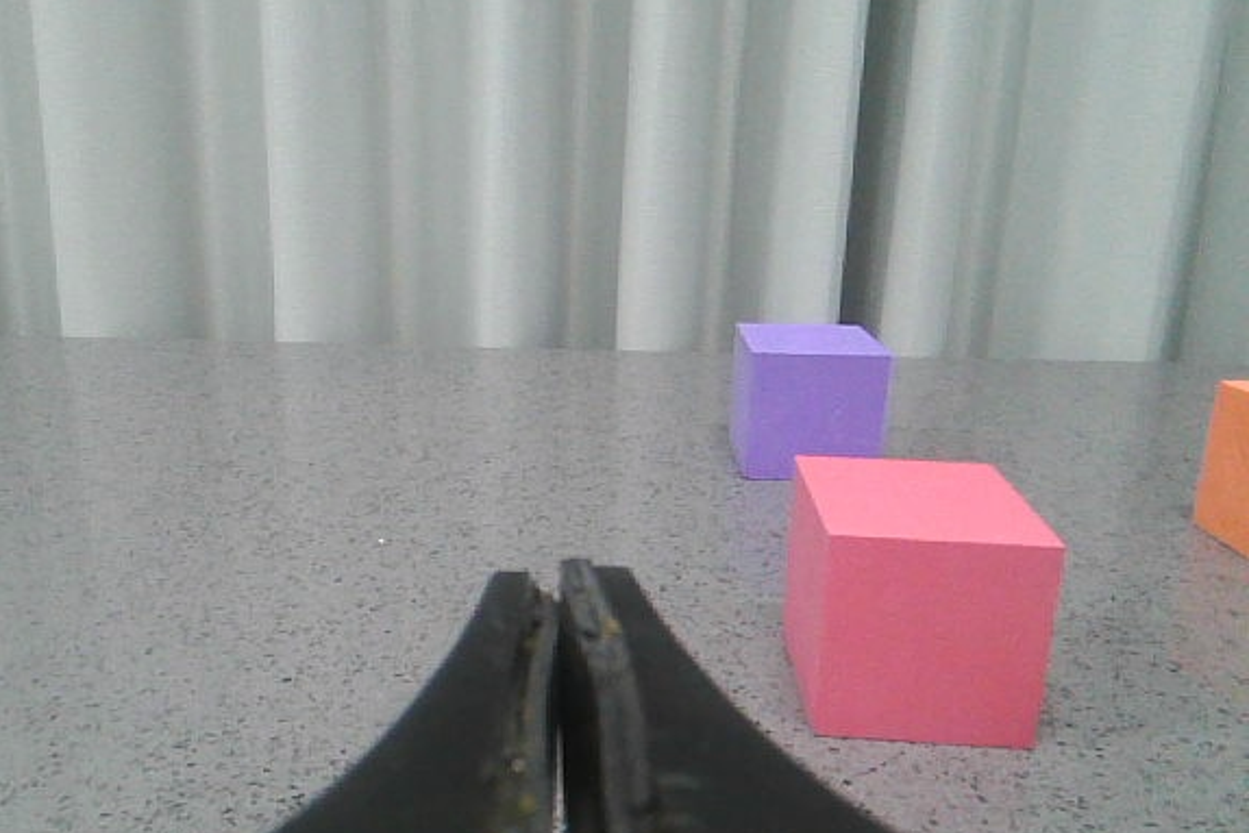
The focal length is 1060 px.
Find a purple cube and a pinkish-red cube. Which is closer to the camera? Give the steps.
Purple cube: at (810, 381), depth: about 47.0 cm
Pinkish-red cube: at (923, 586), depth: about 28.0 cm
Depths: 28.0 < 47.0
Closer: pinkish-red cube
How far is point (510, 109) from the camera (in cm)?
67.8
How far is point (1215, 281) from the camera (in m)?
0.724
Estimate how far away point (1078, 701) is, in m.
0.314
